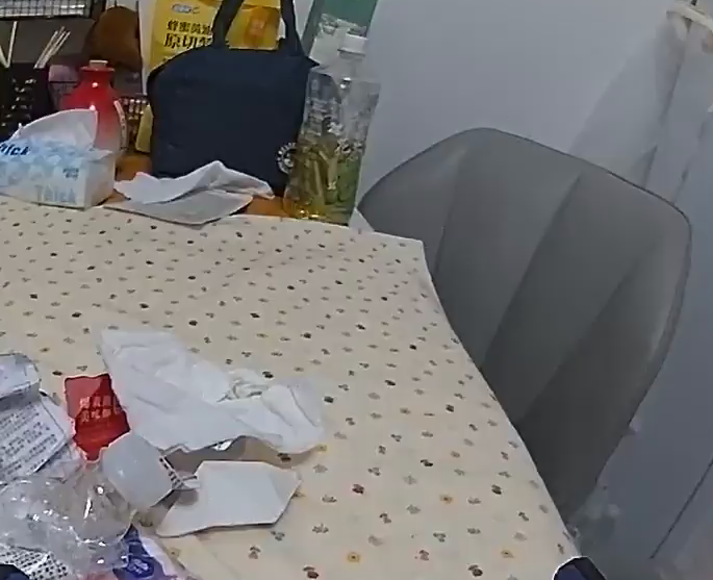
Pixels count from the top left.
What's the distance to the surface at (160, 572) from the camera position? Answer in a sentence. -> The surface at (160, 572) sits 24.4 cm from the camera.
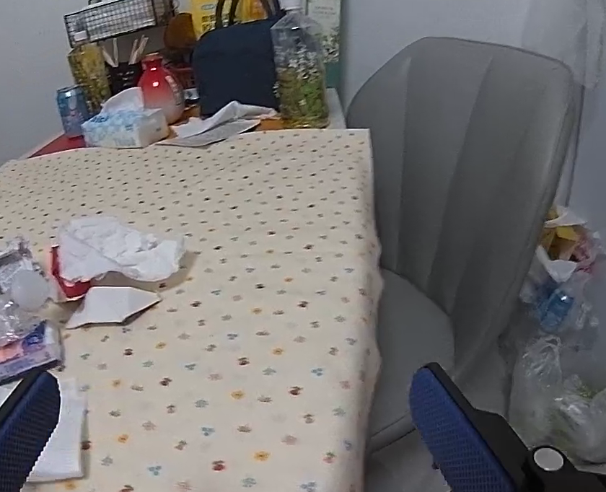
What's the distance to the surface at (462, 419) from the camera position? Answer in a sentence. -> The surface at (462, 419) sits 8.8 cm from the camera.
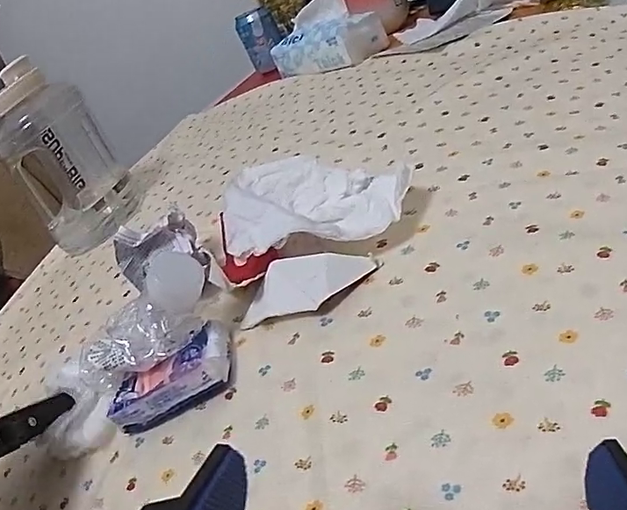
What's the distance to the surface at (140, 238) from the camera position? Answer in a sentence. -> The surface at (140, 238) sits 36.6 cm from the camera.
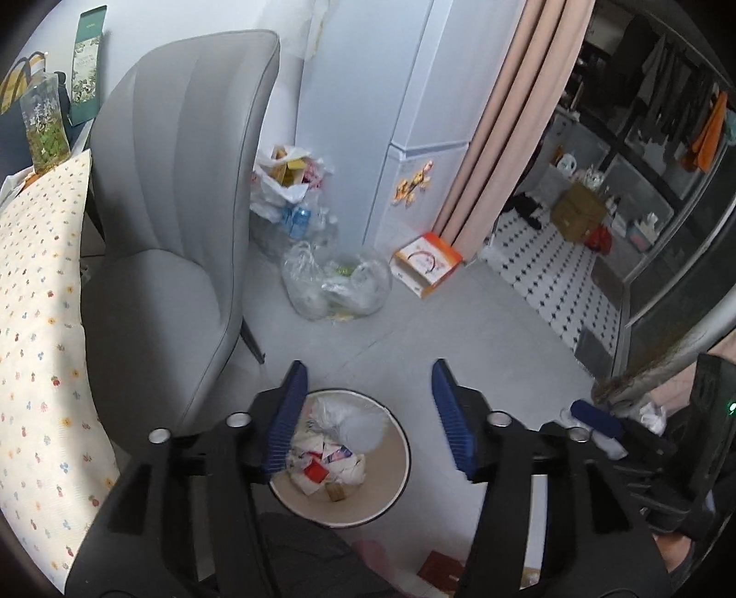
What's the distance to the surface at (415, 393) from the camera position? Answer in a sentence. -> The surface at (415, 393) sits 93.2 cm from the camera.
